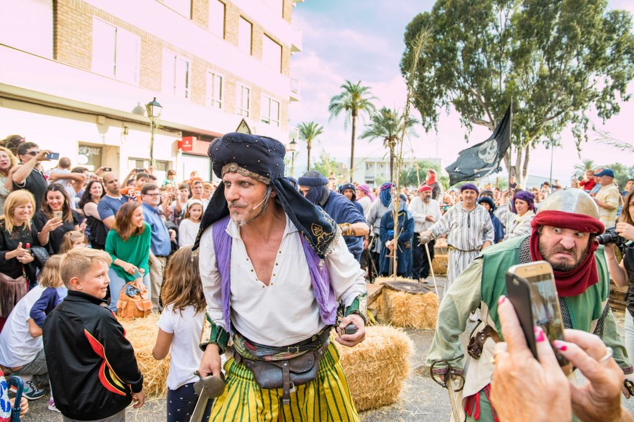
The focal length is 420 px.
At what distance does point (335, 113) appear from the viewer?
32656mm

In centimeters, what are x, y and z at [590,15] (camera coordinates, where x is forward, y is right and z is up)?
(2377, 1550, 1109)

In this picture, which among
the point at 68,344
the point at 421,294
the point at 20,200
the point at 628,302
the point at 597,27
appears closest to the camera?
the point at 68,344

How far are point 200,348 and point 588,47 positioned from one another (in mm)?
29187

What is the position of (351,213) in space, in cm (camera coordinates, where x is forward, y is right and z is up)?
(503, 42, -3)

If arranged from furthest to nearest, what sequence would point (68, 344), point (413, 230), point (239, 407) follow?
point (413, 230)
point (68, 344)
point (239, 407)

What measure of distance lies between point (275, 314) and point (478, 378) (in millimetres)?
1201

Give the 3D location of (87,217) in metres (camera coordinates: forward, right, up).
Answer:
(5.87, -3.21, -0.09)

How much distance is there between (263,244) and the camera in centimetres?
240

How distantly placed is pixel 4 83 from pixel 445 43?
78.8 ft

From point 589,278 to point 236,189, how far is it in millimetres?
1982

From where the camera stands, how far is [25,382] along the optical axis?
3.92 meters

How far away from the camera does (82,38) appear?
1335 cm

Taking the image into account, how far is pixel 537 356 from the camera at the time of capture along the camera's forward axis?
0.96 m

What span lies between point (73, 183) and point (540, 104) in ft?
84.7

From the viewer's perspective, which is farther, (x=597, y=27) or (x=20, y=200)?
(x=597, y=27)

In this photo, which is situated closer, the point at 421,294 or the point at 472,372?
the point at 472,372

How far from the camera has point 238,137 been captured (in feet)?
7.39

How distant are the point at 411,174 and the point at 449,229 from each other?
59145 millimetres

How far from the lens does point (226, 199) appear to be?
7.69 ft

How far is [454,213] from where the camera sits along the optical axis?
657 centimetres

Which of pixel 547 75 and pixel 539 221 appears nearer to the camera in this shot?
pixel 539 221

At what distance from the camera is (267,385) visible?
222 cm
